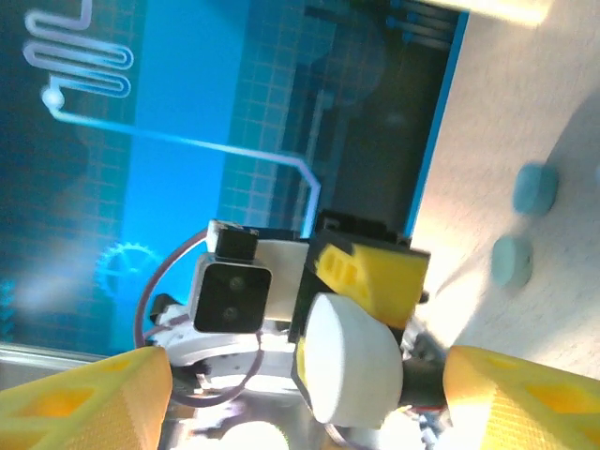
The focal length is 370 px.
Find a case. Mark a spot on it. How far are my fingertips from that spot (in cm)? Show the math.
Where the fingertips would meet: pixel (306, 365), depth ~ 9.3 cm
Case: pixel (353, 361), depth ~ 12.1 cm
Ahead = object depth - fingertip depth = 12.1 - 9.3 = 2.8 cm
Right of the fingertips ~ 1.6 cm
Down from the fingertips ~ 0.9 cm
Distance = sqrt(ahead**2 + right**2 + down**2) = sqrt(2.8**2 + 1.6**2 + 0.9**2) = 3.3 cm
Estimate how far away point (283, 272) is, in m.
0.231
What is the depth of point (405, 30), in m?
0.734
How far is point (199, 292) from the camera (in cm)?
19.7
